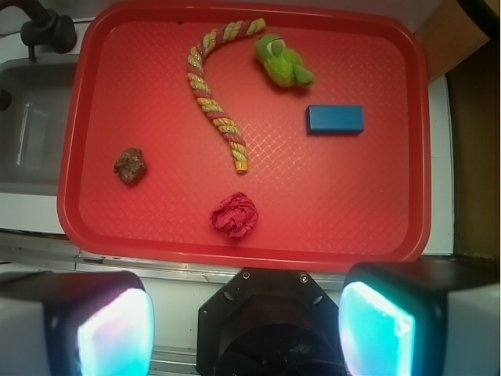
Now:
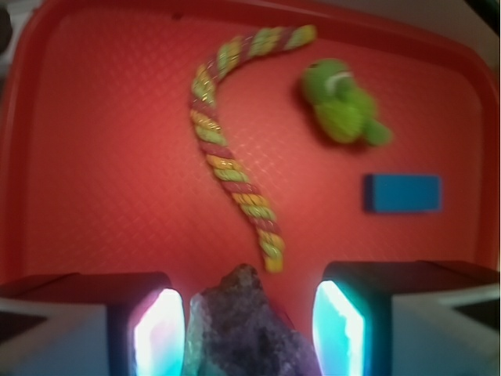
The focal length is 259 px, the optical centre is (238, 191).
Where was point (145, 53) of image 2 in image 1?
[161, 45]
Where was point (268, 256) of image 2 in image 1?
[237, 160]
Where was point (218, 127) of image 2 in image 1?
[203, 81]
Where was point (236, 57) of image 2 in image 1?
[214, 40]
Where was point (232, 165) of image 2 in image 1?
[212, 102]
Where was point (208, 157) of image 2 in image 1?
[198, 99]
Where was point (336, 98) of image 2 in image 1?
[273, 55]
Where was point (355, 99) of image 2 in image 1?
[285, 54]
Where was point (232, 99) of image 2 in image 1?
[214, 67]
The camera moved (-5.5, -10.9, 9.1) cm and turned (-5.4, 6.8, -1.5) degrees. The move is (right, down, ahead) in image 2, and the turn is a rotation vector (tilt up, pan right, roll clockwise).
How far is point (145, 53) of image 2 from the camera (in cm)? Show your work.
Match in image 1: (161, 45)
Lens distortion: too large to triangulate
Depth by eye ~ 18.8 cm
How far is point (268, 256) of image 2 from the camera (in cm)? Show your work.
Match in image 1: (237, 160)
Lens distortion: small
Without the rotation = (237, 160) rotated by (5.4, -6.8, 1.5) degrees = (207, 134)
Shift in y = 134 - 256 = -122 px
Pixels from centre = 134 - 191 = -57 px
Depth = (focal length * move down - pixels from centre * move ahead) / shift = (259 * (-10.9) - (-57) * 9.1) / (-122) = (-2823.1 - (-518.7)) / (-122) = -2304.4 / (-122) = 18.9 cm
